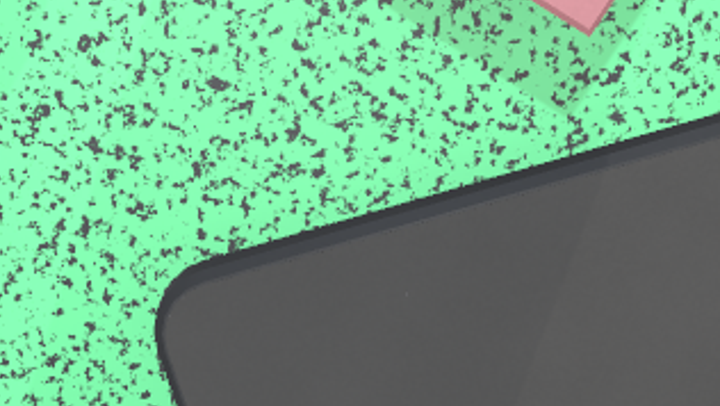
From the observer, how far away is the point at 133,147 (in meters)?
0.193

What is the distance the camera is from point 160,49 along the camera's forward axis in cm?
18.8

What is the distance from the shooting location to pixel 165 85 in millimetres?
190

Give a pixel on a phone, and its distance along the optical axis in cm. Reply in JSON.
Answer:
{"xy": [641, 322], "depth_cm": 19.5}

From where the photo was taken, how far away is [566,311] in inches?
7.65
